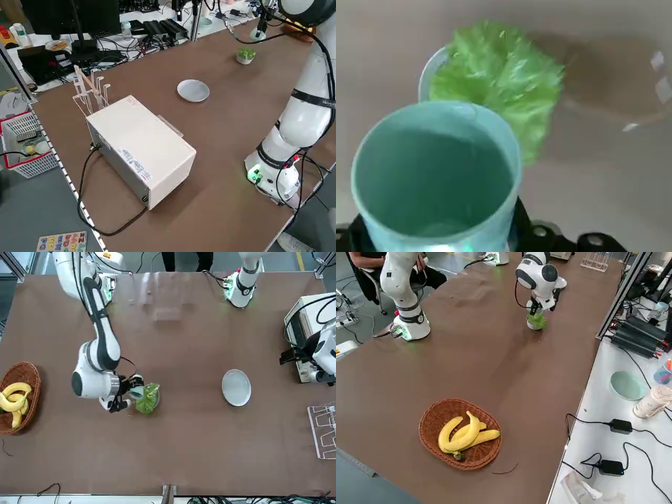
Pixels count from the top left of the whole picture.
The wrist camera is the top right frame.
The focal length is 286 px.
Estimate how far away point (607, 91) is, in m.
0.247
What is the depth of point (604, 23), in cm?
23.6
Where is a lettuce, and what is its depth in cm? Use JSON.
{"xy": [501, 79], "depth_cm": 23.2}
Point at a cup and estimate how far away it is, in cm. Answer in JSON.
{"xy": [436, 178], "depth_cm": 15.4}
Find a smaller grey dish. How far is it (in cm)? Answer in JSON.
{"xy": [429, 75], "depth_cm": 28.4}
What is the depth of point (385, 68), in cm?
38.7
